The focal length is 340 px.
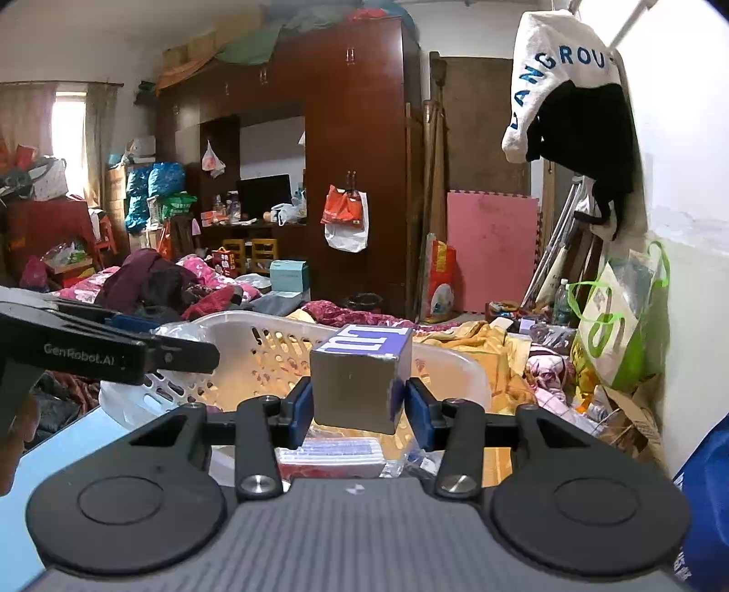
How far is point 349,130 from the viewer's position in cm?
214.5

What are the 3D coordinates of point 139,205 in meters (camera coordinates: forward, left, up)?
(2.617, 2.089, 0.922)

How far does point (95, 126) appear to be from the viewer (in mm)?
2353

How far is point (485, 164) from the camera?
91.70 inches

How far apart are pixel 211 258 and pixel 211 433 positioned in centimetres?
278.6

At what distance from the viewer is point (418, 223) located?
2.368 meters

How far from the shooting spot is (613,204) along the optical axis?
2.847 ft

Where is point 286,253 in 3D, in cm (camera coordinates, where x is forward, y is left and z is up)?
(261.4, 58.1, 38.9)

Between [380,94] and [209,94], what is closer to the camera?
[380,94]

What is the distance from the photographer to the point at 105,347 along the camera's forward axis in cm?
11.9

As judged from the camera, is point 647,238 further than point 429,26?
No

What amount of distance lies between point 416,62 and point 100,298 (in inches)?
100.91

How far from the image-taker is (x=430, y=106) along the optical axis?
2.262 m

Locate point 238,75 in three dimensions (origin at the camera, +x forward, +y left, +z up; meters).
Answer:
(2.283, 1.041, 1.938)

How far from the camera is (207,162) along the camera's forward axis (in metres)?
2.714

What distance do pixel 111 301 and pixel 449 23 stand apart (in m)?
3.019

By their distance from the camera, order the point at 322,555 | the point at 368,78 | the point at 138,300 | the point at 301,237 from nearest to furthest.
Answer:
the point at 322,555
the point at 138,300
the point at 368,78
the point at 301,237

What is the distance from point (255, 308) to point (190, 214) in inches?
76.42

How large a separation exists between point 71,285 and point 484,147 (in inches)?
130.69

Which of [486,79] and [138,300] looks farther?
[486,79]

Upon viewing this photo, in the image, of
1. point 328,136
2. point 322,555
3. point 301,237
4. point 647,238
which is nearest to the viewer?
point 322,555

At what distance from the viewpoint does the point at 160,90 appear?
2607 mm

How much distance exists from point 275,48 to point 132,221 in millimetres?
2014
